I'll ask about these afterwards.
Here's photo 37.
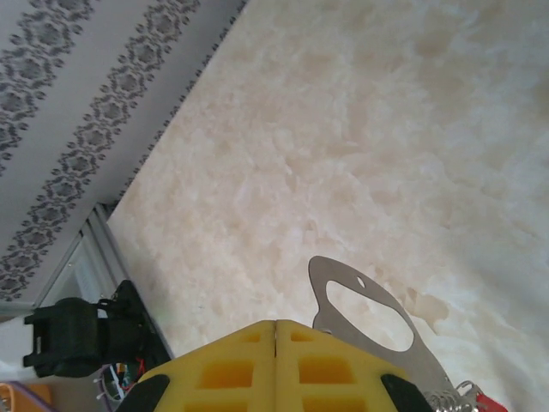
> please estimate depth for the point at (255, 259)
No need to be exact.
0.43 meters.
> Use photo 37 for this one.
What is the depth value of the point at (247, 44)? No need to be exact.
0.55 meters.
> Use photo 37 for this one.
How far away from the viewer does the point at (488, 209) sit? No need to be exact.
0.30 meters.
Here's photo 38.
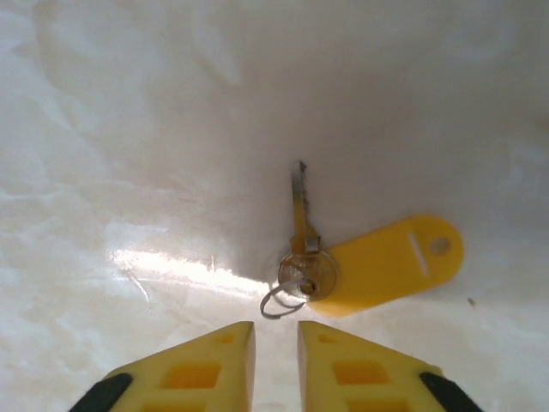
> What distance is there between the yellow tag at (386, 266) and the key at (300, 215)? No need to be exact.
0.03 meters.
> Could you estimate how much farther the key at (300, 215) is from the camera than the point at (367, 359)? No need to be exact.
0.03 meters.
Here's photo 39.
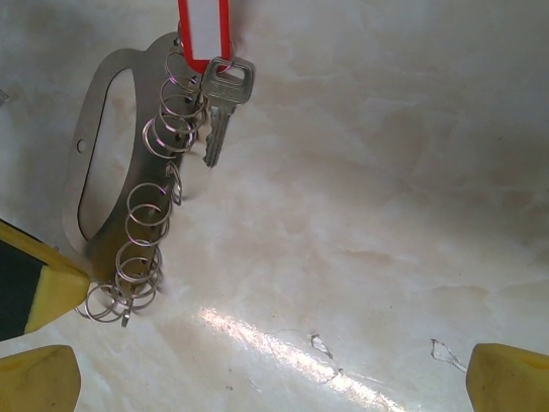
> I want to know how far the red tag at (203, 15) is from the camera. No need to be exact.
0.18 meters.
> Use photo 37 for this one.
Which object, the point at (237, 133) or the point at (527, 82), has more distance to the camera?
The point at (237, 133).
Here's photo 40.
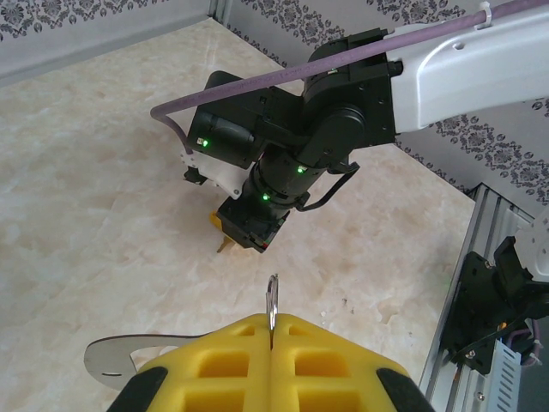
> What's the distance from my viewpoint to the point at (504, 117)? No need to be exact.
0.62 meters.
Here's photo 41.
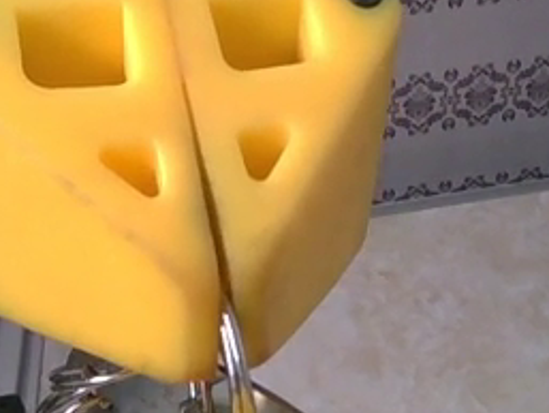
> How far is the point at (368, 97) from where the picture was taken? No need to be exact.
0.09 meters.
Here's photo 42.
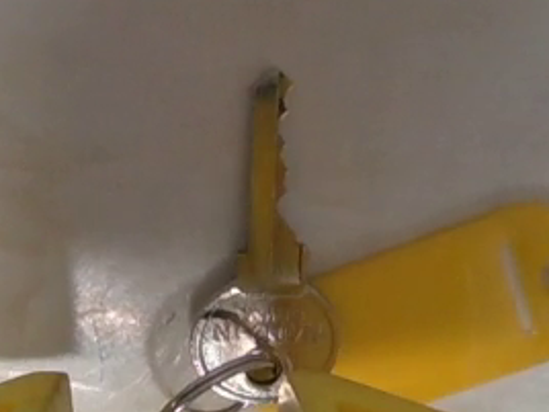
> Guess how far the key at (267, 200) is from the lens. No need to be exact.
0.10 meters.
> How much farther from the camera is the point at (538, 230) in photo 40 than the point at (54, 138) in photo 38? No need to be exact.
0.28 meters.
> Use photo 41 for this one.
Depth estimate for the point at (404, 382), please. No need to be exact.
0.65 meters.
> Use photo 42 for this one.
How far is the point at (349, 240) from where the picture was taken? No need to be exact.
0.10 meters.
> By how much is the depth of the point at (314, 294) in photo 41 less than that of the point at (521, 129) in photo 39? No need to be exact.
0.06 meters.
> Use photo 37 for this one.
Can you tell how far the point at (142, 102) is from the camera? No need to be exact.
0.64 meters.
